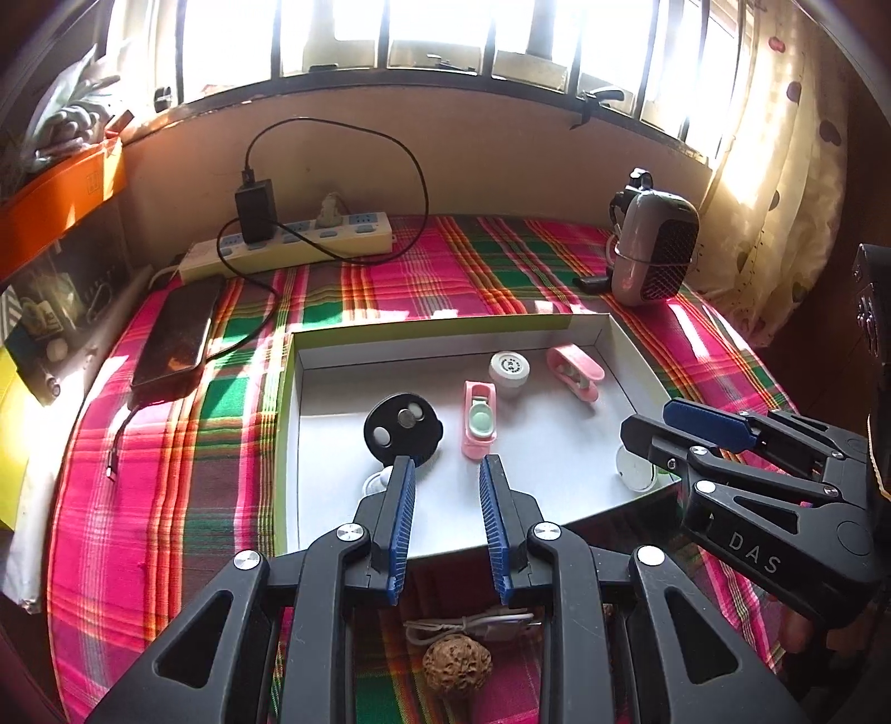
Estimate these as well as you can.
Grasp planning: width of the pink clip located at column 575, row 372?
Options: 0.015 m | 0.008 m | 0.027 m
0.027 m
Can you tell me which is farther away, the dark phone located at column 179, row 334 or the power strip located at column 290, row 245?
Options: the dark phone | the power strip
the power strip
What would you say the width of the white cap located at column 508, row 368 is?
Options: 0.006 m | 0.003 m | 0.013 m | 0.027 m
0.027 m
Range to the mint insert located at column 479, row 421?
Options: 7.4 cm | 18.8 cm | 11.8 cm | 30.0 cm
18.8 cm
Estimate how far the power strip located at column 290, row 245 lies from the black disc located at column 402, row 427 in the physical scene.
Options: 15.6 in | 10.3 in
10.3 in
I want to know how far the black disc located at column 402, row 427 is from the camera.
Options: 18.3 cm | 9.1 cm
18.3 cm
